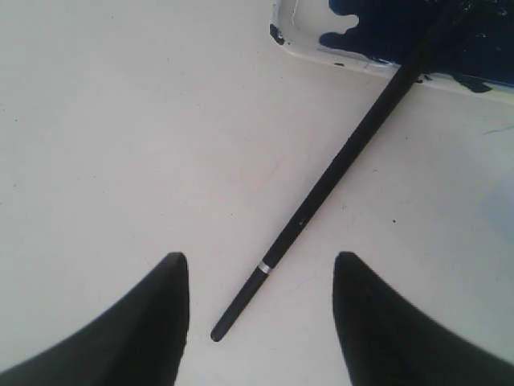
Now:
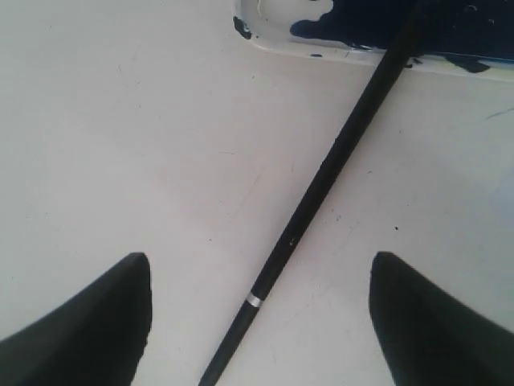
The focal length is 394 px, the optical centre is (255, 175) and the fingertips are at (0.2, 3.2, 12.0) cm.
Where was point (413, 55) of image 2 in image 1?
[424, 72]
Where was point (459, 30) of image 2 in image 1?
[468, 54]
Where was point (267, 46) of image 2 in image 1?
[297, 52]
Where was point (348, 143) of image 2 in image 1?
[358, 143]
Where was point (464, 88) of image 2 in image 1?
[468, 105]
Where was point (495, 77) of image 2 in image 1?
[495, 98]
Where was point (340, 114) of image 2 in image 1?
[355, 117]
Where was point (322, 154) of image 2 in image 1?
[335, 150]
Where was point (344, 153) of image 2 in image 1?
[354, 152]
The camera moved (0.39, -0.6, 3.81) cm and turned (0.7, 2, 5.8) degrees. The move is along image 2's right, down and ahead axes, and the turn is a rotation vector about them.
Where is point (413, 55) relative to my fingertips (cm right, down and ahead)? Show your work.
Same point in image 1: (424, 72)
Lens distortion: small
Corrected for the turn = (424, 72) rotated by (-0.7, -2, -5.8) degrees = (397, 63)
Shift in x = 397 − 413 = -16 px
Pixels from centre = 397 − 255 = 142 px
Depth = (focal length × move right − pixels from centre × move ahead) / shift = (394 × 0.39 − 142 × 3.81) / (-16) = (153.66 − 541.02) / (-16) = -387.36 / (-16) = 24.2 cm
Right of the camera ≈ 9.6 cm
Down from the camera ≈ -7.2 cm
From the fingertips = (right, down, depth) − fingertips = (9.6, -7.2, 24.2) − (0.2, 3.2, 12.0) = (9.4, -10.4, 12.2) cm
Would the fingertips close on that exact spot? no
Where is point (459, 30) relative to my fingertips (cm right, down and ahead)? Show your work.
Same point in image 1: (468, 54)
Lens distortion: small
Corrected for the turn = (468, 54) rotated by (-0.7, -2, -5.8) degrees = (437, 42)
Shift in x = 437 − 459 = -22 px
Pixels from centre = 437 − 255 = 182 px
Depth = (focal length × move right − pixels from centre × move ahead) / shift = (394 × 0.39 − 182 × 3.81) / (-22) = (153.66 − 693.42) / (-22) = -539.76 / (-22) = 24.5 cm
Right of the camera ≈ 12.5 cm
Down from the camera ≈ -8.8 cm
From the fingertips = (right, down, depth) − fingertips = (12.5, -8.8, 24.5) − (0.2, 3.2, 12.0) = (12.3, -12.0, 12.5) cm
Would the fingertips close on that exact spot? no
